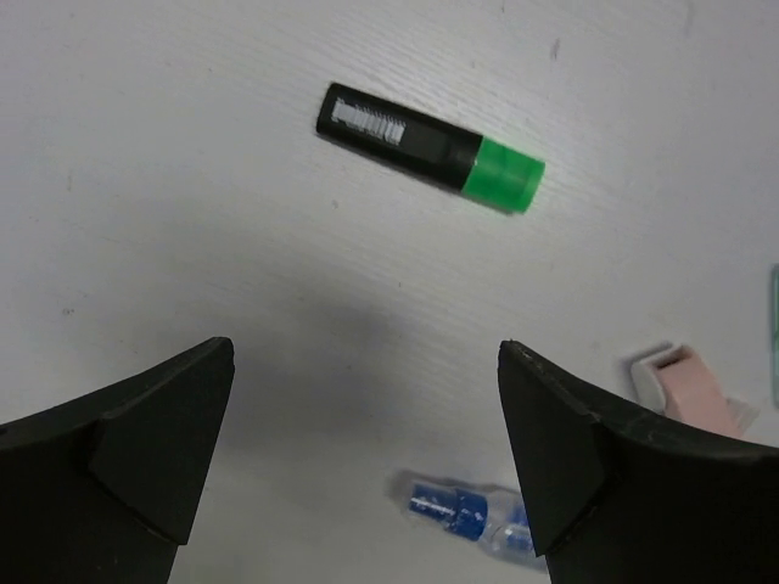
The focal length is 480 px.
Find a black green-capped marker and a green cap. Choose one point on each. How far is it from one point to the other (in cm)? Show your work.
Black green-capped marker: at (464, 161), depth ≈ 21.4 cm
Green cap: at (504, 177), depth ≈ 21.6 cm
Gap in the image plane ≈ 2.0 cm
Depth gap = 21.6 − 21.4 = 0.2 cm
Distance = √(gap in the image plane² + depth gap²) = √(2.0² + 0.2²) = 2.0 cm
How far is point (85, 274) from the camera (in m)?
0.234
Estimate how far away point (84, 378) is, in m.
0.244
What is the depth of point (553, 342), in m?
0.248
